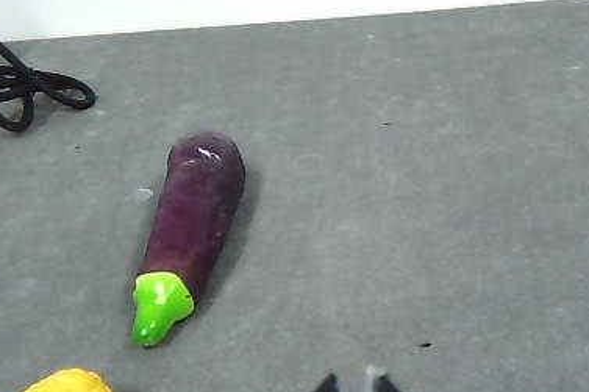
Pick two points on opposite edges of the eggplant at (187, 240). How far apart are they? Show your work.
True size ≈ 3.5 cm
Endpoints: (151, 231), (221, 249)
Apparent size = √((221 − 151)² + (249 − 231)²) = 72 px
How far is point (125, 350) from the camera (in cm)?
32.0
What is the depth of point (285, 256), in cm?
37.8
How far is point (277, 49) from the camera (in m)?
0.666
